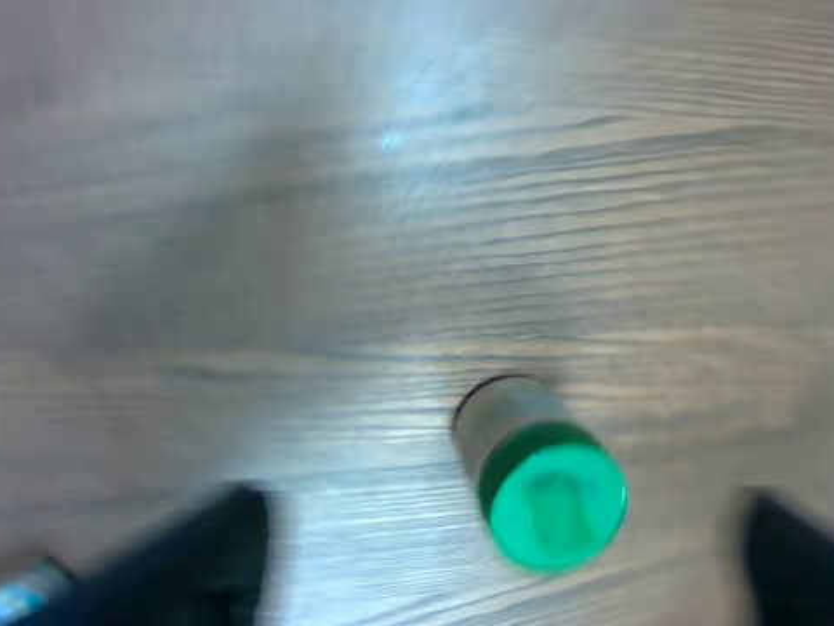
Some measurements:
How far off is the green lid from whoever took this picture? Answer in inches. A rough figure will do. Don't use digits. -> Ten inches.
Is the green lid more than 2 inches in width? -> Yes.
